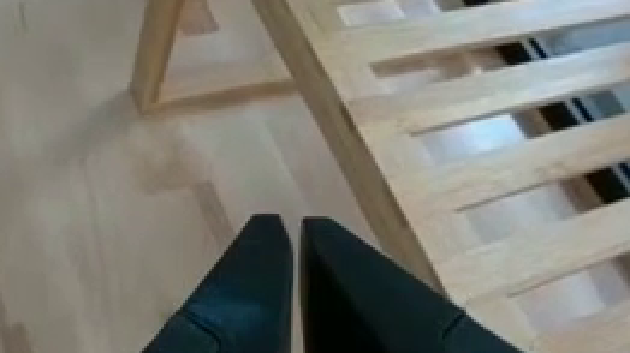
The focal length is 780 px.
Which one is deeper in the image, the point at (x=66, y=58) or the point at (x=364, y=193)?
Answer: The point at (x=66, y=58)
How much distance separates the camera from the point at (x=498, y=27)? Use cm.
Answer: 27.6 cm
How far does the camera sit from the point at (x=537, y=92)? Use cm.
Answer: 26.3 cm
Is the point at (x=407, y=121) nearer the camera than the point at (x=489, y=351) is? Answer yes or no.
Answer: No
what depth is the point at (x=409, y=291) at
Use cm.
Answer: 8.3 cm
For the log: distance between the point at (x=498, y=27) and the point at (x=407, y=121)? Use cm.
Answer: 6.2 cm
